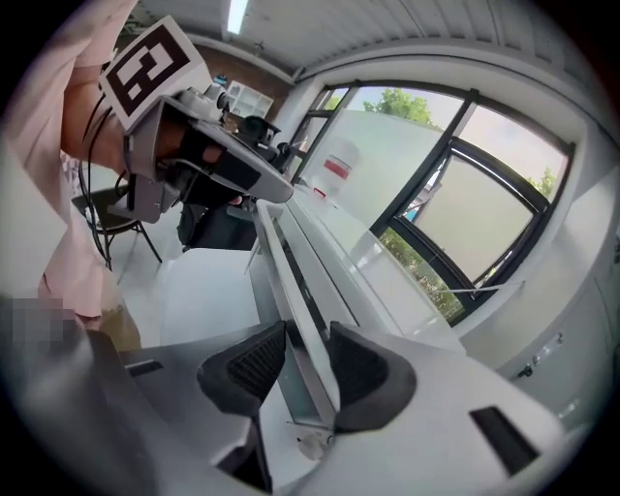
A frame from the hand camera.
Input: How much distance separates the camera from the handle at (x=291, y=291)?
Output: About 115 millimeters
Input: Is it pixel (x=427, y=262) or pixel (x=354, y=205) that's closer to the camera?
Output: Pixel (x=427, y=262)
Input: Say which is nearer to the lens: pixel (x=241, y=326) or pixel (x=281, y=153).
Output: Pixel (x=241, y=326)
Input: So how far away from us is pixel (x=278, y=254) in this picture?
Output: About 135 millimeters
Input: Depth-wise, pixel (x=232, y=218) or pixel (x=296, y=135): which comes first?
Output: Pixel (x=232, y=218)
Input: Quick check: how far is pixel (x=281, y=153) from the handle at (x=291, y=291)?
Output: About 2062 millimeters
